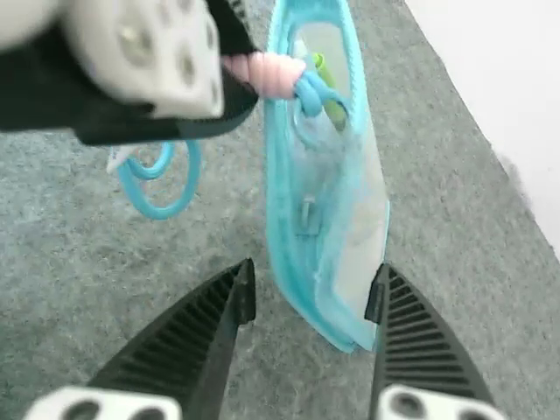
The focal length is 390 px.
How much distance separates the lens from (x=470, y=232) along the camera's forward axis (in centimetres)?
37.1

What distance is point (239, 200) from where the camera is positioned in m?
0.299

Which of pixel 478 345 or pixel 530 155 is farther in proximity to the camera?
pixel 530 155

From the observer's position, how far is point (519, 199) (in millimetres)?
410

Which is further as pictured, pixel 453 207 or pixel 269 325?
pixel 453 207

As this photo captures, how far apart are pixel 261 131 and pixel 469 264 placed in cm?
21.9

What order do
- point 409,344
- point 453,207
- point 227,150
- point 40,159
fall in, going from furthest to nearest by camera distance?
point 453,207, point 227,150, point 40,159, point 409,344

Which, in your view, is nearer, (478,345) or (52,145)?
(52,145)

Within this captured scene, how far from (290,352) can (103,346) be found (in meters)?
0.118

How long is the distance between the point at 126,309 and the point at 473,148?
0.362m

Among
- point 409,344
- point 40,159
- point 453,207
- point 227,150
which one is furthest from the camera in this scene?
point 453,207

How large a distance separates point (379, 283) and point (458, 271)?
0.861ft

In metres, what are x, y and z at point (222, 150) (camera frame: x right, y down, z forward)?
(-0.051, -0.047, 0.310)

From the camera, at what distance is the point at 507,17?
397 millimetres

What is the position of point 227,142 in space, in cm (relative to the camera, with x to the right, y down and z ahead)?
(-4.8, -5.4, 31.4)

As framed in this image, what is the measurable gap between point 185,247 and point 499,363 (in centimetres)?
27.0

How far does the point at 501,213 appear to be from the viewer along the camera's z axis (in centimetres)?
39.4

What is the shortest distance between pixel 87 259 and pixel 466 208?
328 mm

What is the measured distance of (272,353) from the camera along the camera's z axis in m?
0.266

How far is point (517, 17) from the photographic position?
39.2cm

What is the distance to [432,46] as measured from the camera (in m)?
0.451

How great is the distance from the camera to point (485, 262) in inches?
14.31

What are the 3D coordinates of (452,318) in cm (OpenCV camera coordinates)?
(13.6, 9.0, 32.7)
